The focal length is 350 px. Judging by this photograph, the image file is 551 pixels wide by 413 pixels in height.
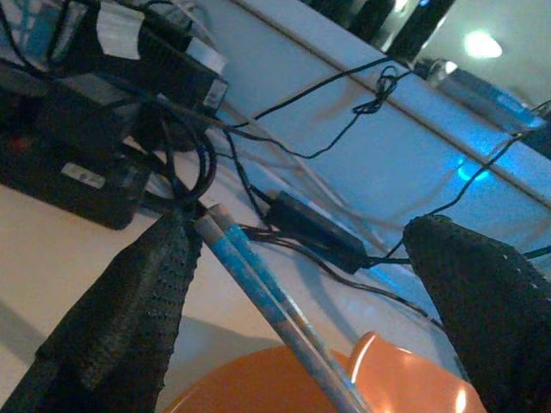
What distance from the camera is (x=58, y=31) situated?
403mm

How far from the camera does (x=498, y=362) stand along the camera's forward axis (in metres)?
0.06

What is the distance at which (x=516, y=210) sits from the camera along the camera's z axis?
1.344 feet

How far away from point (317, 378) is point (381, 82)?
0.36 metres

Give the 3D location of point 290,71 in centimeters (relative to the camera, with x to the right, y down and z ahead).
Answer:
(1.4, -17.8, 45.0)

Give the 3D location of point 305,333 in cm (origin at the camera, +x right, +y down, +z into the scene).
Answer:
(0.8, 3.7, 10.3)

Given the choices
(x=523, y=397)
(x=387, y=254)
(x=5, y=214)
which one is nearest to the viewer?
(x=523, y=397)

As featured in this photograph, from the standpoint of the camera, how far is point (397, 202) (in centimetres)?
44.6

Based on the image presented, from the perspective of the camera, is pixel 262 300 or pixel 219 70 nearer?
pixel 262 300

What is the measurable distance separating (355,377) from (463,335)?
0.09 metres

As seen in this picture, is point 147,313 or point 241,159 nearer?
point 147,313

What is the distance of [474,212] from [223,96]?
342mm

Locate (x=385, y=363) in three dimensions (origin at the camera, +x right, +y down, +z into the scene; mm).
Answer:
(51, 75, 169)

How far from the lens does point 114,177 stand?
0.784ft

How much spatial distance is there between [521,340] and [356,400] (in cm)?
6.0

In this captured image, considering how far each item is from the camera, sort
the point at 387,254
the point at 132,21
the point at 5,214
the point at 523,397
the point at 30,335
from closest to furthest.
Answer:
the point at 523,397 → the point at 30,335 → the point at 5,214 → the point at 132,21 → the point at 387,254

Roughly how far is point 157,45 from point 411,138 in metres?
0.31

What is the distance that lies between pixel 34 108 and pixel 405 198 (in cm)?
38.9

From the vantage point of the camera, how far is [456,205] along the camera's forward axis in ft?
1.40

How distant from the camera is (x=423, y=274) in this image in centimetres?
9.1

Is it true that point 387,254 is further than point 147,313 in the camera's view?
Yes

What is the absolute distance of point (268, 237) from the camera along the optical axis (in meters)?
0.36

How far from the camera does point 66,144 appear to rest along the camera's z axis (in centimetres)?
22.4
